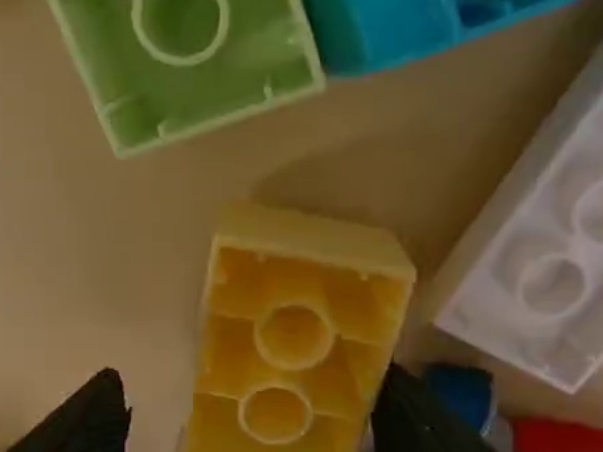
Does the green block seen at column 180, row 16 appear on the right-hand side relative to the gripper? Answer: no
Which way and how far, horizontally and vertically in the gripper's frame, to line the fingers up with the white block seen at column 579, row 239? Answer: Shift 5.7 cm to the right and 2.8 cm up.
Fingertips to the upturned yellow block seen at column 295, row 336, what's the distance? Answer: That's about 1.6 cm.
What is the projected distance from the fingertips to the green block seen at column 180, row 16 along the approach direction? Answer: Close to 1.2 cm.
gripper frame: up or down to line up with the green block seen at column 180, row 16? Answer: For pointing at the green block seen at column 180, row 16, the required vertical shift in the gripper frame is up.
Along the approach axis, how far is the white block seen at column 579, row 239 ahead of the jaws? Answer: About 0.7 cm.
